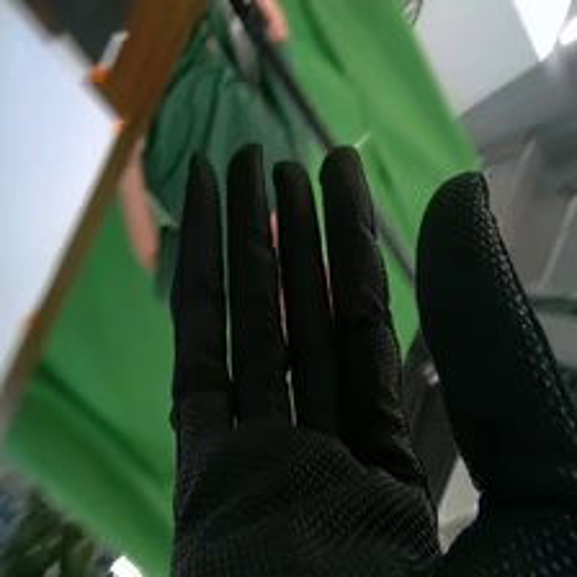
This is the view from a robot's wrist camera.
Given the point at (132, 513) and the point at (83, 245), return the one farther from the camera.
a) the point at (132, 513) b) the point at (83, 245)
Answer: a
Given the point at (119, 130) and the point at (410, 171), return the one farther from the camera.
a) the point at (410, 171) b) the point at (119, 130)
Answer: a
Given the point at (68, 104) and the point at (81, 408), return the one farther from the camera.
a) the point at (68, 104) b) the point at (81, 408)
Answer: b
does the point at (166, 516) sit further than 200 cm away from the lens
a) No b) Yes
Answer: a
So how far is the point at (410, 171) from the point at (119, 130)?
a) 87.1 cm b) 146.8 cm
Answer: b
